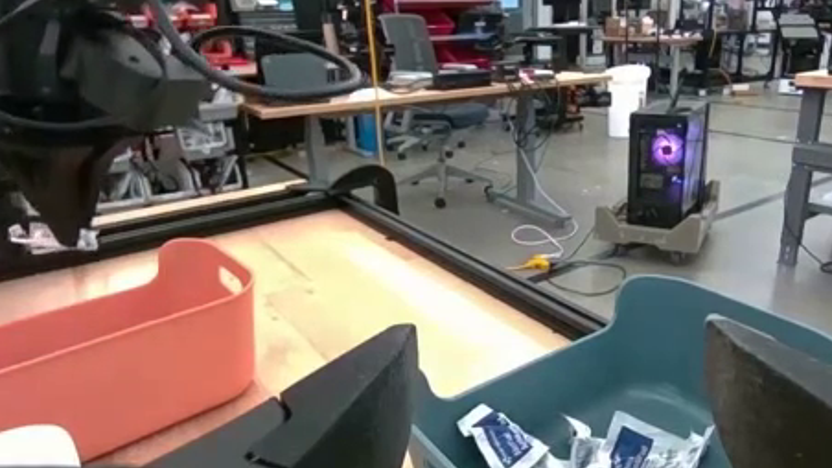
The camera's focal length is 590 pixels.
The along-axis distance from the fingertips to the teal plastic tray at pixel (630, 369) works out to 236 millimetres.
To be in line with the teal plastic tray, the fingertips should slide 75 millimetres right.
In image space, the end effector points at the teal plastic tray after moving down.
